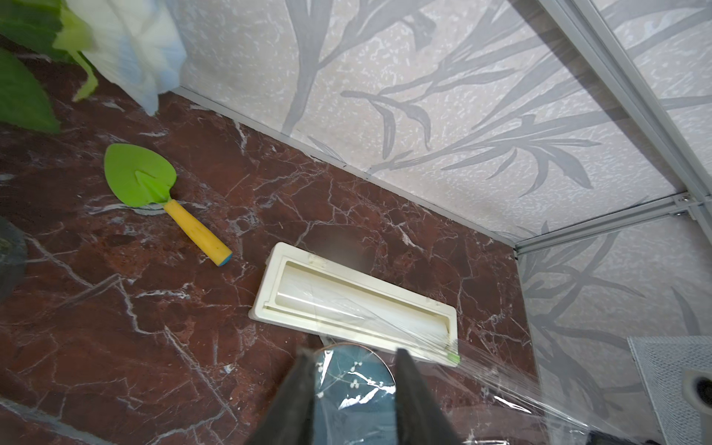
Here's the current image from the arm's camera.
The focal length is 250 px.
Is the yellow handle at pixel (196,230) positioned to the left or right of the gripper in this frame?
left

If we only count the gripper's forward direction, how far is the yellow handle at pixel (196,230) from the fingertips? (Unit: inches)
9.0

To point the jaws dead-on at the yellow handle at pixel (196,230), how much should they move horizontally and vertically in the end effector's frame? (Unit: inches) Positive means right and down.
(-8.3, 2.9)

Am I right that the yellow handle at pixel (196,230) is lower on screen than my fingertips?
no

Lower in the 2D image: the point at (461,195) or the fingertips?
the fingertips

